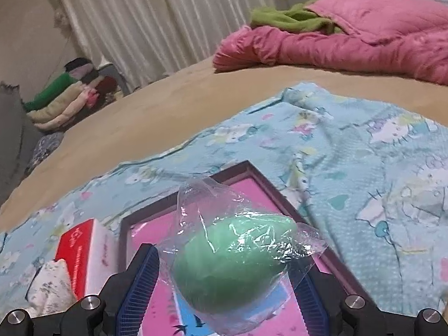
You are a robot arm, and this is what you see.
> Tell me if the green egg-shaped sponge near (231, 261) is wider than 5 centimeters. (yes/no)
No.
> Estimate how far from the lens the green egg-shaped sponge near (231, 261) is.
Around 97 millimeters.
